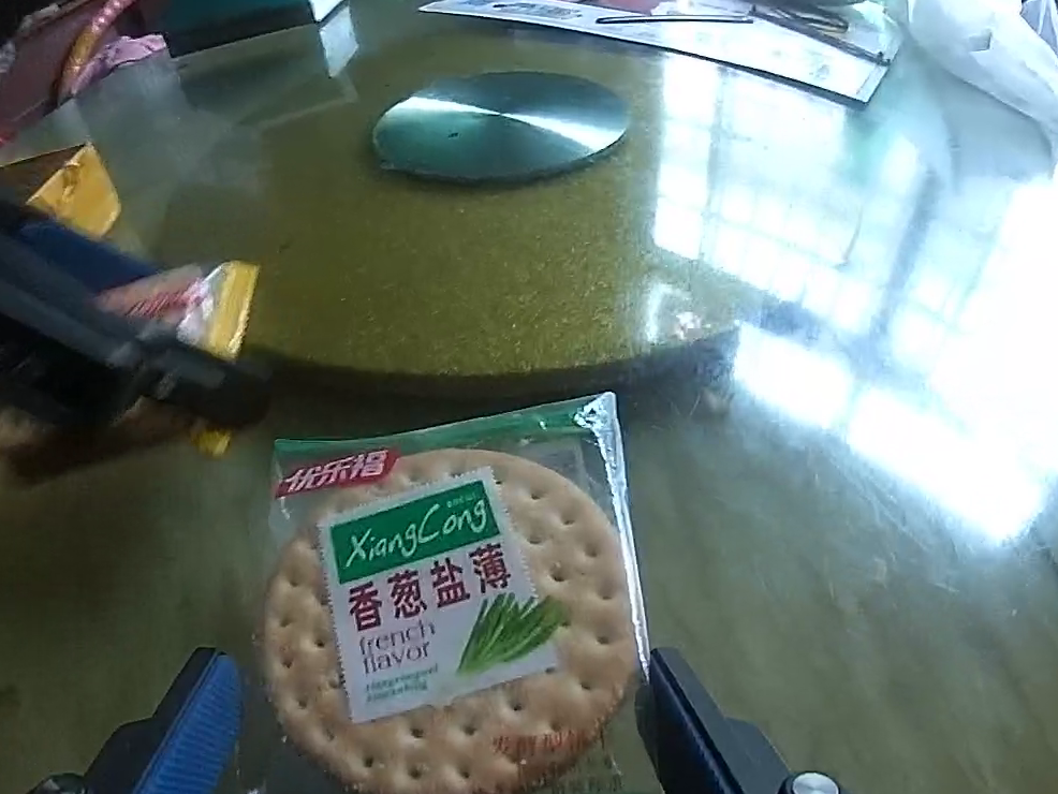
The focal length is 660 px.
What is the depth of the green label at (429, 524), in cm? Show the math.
Real span ≈ 3.0 cm
Opposite edges: (333, 556), (490, 505)
Span in pixels = √((490 - 333)² + (556 - 505)²) = 165 px
Depth = focal length · real span / span in pixels = 660 · 3.0 / 165 = 12.0 cm
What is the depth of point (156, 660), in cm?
17.0
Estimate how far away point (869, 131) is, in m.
0.238
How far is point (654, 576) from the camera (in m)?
0.158
